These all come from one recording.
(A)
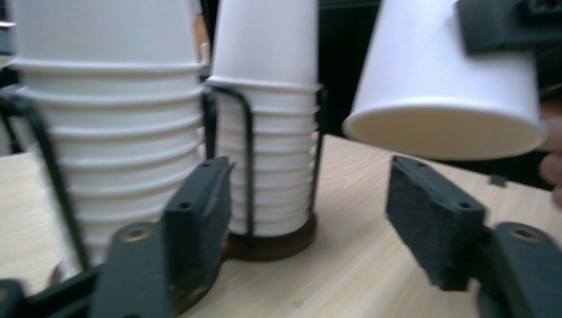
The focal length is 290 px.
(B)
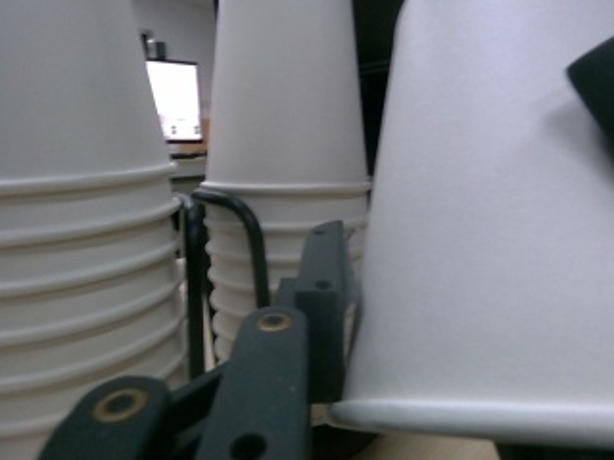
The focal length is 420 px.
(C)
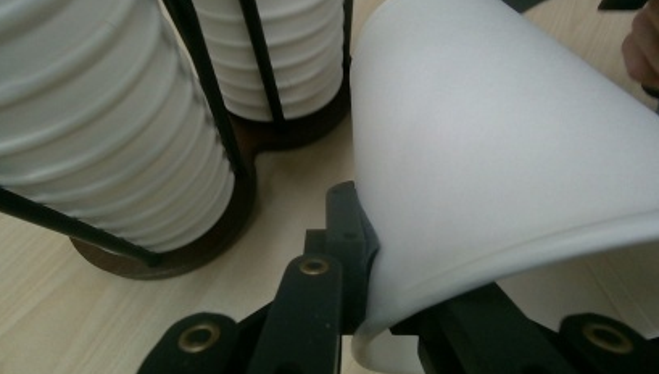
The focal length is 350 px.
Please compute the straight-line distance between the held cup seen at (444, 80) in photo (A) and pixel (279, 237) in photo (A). I get 166 mm.
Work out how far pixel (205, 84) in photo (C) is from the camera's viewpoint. Looks like 141 mm.
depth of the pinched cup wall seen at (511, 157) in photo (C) The depth is 62 mm.
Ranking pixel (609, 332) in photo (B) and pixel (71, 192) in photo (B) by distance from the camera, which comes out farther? Pixel (71, 192) in photo (B).
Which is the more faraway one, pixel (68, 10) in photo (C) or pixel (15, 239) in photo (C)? That's pixel (15, 239) in photo (C).
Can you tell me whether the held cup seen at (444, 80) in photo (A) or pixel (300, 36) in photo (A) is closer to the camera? Should be the held cup seen at (444, 80) in photo (A).
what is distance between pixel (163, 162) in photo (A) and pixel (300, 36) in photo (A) About 124 mm apart.
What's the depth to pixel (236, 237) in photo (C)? Looks like 200 mm.
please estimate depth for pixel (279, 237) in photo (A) Roughly 231 mm.
